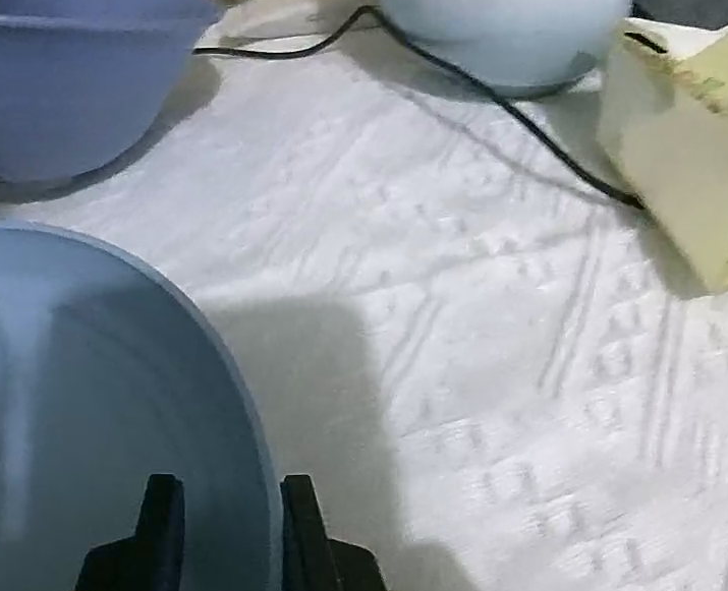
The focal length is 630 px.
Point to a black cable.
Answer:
[528,122]

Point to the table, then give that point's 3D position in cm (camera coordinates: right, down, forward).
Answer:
[592, 426], at (6.0, 3.2, 15.2)

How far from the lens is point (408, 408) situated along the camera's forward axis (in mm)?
162

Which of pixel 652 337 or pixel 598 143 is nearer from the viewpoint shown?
pixel 652 337

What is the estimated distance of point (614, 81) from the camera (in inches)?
8.06

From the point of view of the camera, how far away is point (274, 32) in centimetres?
33.4

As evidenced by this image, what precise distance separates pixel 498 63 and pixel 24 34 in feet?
0.574

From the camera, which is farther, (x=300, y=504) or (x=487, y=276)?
(x=487, y=276)

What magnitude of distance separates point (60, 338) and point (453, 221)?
0.433 feet

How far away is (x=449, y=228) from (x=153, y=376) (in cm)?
11.3

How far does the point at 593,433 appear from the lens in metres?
0.151

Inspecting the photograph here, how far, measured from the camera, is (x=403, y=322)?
0.183 meters

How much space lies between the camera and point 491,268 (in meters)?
0.195

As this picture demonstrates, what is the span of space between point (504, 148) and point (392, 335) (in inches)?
4.13

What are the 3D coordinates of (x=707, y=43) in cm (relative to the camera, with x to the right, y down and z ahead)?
(11.8, -8.2, 17.3)

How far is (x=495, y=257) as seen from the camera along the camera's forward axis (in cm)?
19.8

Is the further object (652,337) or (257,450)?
(652,337)

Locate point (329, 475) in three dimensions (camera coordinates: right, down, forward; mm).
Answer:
(-8, 44, 150)

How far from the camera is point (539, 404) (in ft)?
0.522
